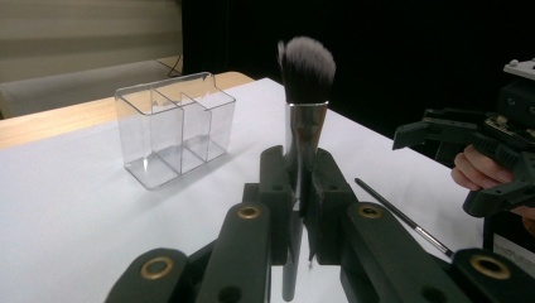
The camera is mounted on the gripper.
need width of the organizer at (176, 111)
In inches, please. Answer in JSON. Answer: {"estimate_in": 5.1}
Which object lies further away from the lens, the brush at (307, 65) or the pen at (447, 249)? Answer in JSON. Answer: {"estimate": "pen"}
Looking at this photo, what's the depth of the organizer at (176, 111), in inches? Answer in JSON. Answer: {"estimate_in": 11.0}
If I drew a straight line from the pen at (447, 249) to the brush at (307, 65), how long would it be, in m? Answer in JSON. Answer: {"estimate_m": 0.366}
